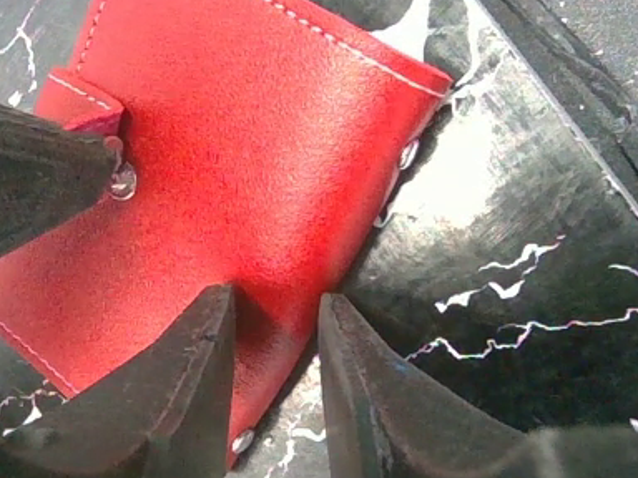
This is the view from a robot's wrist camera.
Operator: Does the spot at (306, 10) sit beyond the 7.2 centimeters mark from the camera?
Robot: yes
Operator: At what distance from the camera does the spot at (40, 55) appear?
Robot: 17.9 centimeters
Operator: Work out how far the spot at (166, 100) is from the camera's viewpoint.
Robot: 14.8 centimeters
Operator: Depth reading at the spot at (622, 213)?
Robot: 12.9 centimeters
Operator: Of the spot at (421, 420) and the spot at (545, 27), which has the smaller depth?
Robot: the spot at (421, 420)
